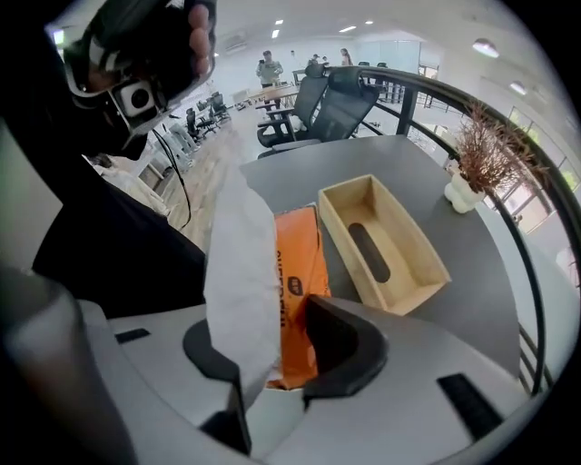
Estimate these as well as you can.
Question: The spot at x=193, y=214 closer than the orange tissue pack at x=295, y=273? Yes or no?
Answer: No.

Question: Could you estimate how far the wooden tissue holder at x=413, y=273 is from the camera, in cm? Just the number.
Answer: 19.6

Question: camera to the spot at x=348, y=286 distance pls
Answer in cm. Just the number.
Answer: 21.9

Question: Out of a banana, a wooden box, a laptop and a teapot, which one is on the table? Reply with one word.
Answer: Box

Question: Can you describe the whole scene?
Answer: A gripper is holding an orange and white packet over a dark grey table, next to an open wooden box with a slot in its base. A white vase with dried reddish-brown branches stands near the edge of the table by a black railing. Behind it is a bright open office with black chairs, desks and a few people.

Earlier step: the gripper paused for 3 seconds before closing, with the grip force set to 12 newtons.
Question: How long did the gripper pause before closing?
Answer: The gripper paused for 3 seconds before closing.

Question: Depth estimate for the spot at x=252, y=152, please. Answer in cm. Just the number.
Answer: 209.0

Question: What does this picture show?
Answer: It shows a gripper holding an orange and white packet beside an open wooden box on a grey table in an office.

